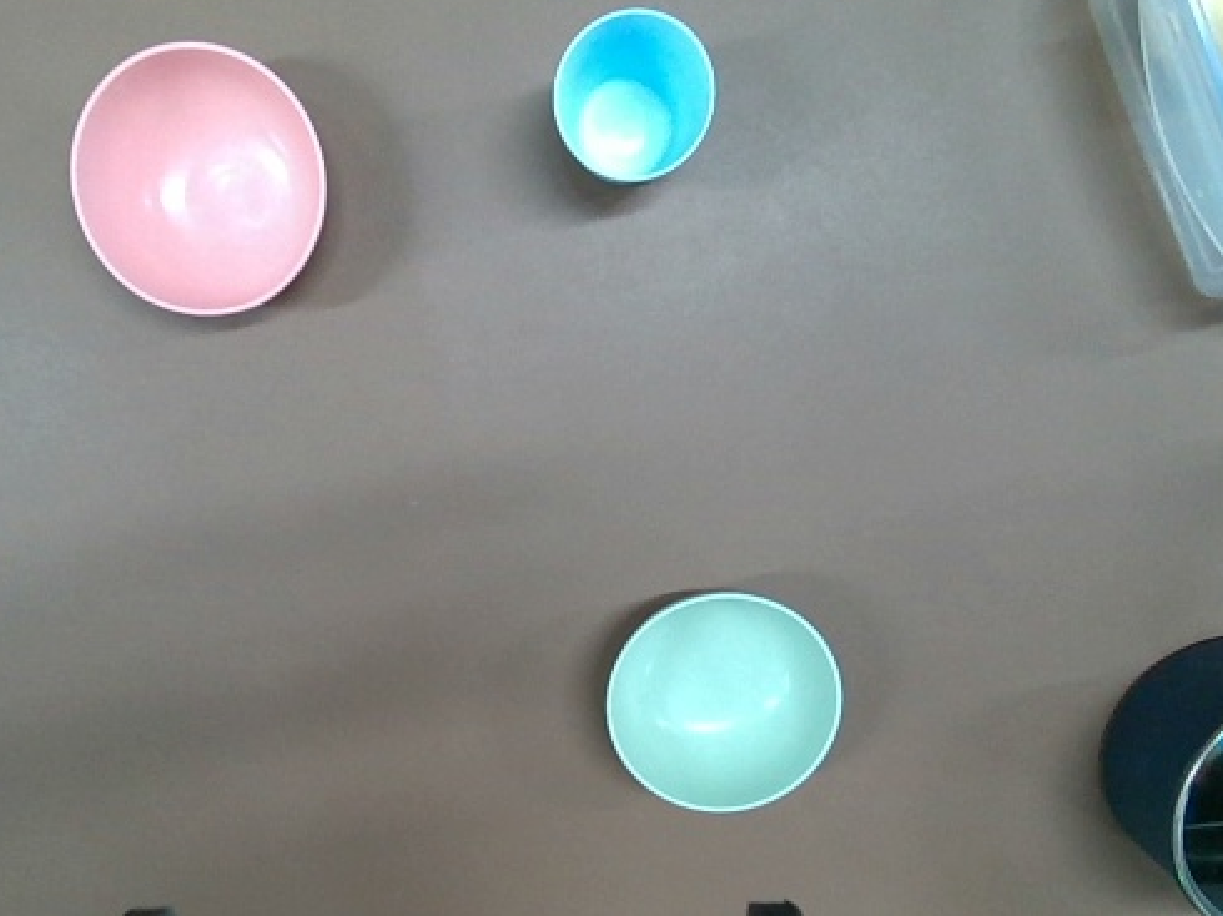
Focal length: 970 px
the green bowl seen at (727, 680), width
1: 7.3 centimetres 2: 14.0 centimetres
2: 14.0 centimetres

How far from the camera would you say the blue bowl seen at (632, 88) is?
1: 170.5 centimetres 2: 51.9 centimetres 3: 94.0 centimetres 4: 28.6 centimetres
2: 51.9 centimetres

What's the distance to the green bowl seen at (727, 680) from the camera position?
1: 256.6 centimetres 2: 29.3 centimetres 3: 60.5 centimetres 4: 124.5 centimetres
3: 60.5 centimetres

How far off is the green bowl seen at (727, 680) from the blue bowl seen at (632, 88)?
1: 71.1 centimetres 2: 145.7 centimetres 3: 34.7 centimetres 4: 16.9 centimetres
3: 34.7 centimetres

